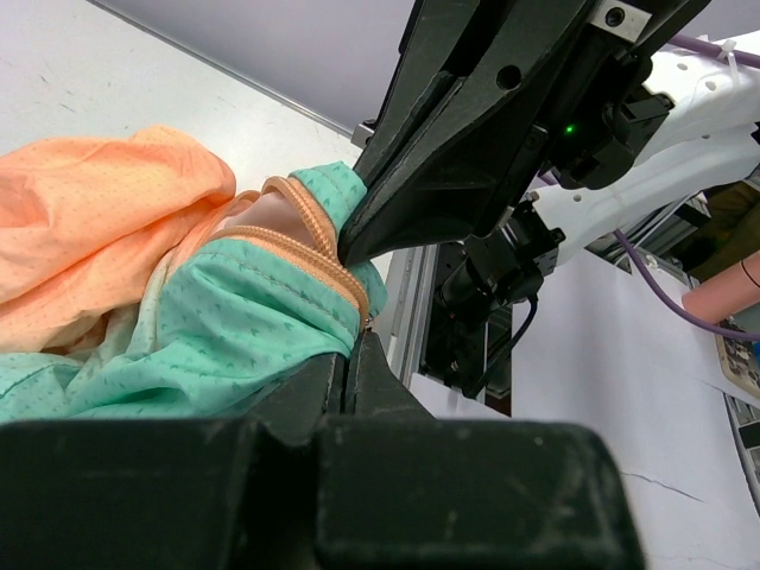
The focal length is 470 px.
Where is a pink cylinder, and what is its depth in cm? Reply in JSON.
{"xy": [732, 291], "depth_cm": 71.8}
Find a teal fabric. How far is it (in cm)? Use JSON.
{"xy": [239, 317], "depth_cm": 12.0}
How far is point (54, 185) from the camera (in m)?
0.28
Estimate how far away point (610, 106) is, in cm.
17.4
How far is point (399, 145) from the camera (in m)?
0.14
